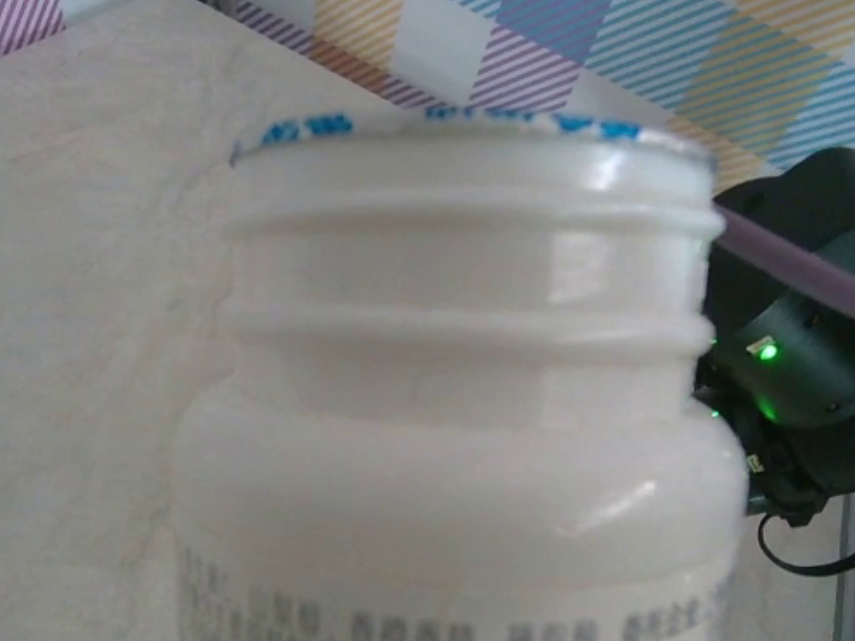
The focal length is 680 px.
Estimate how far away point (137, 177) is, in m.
0.478
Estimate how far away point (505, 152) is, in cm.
4.8
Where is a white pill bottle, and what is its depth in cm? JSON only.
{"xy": [460, 493], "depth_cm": 4.7}
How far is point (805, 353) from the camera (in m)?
0.195
